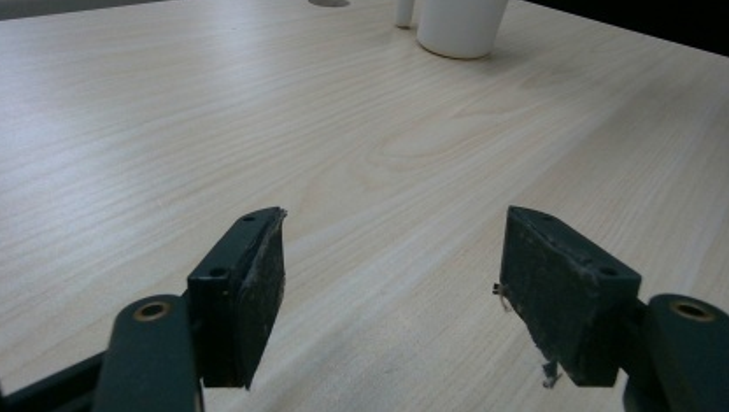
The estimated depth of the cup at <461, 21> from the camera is 312 mm.
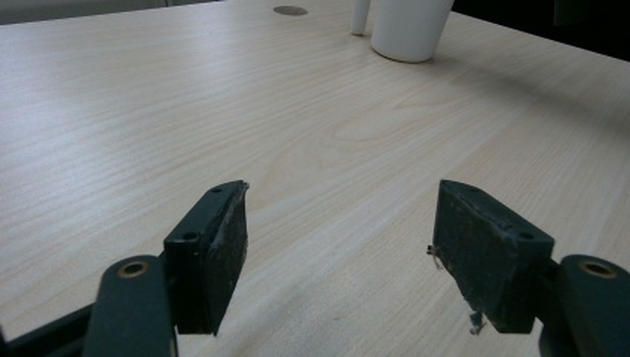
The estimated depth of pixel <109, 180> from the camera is 169 mm.
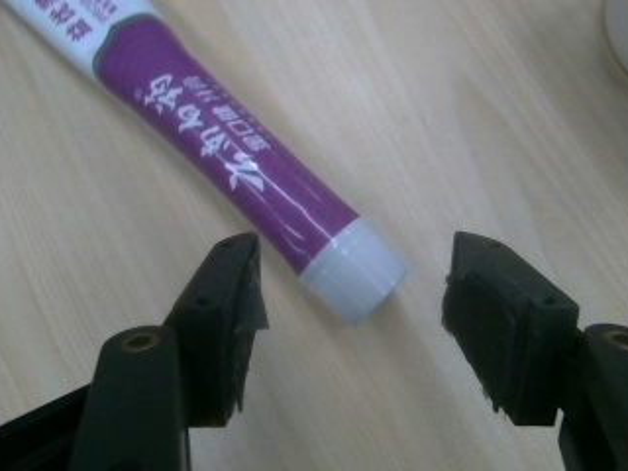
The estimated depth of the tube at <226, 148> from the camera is 136 mm.
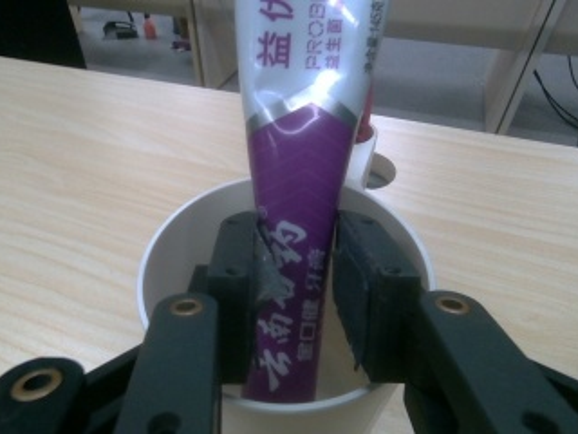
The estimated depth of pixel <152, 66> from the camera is 1956 mm.
